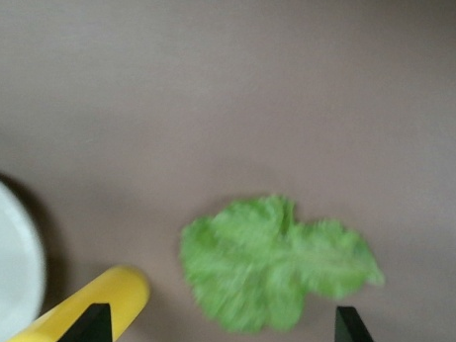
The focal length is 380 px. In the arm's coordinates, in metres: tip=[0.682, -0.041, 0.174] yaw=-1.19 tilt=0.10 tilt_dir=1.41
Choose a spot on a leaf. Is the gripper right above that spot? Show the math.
Leaf: pixel (252, 262)
Going straight down, the gripper lands at: (252, 236)
Error right in the picture ≈ -0.001 m
Error up in the picture ≈ -0.024 m
Picture right, in the arm's axes = (cos(yaw), sin(yaw)) = (cos(-1.19), sin(-1.19)) = (0.372, -0.928)
Picture up, in the arm's axes = (-sin(yaw), cos(yaw)) = (0.928, 0.372)
Move = error right · picture right + error up · picture up = -0.001 · (0.372, -0.928) + (-0.024) · (0.928, 0.372) = (-0.023, -0.008) m
New position = tip + move = (0.682, -0.041) + (-0.023, -0.008) = (0.659, -0.049) m
Length of the move = √((-0.023)² + (-0.008)²) = 0.024 m
Lined up (within 0.02 m)? 0.024 ≥ 0.02, so no
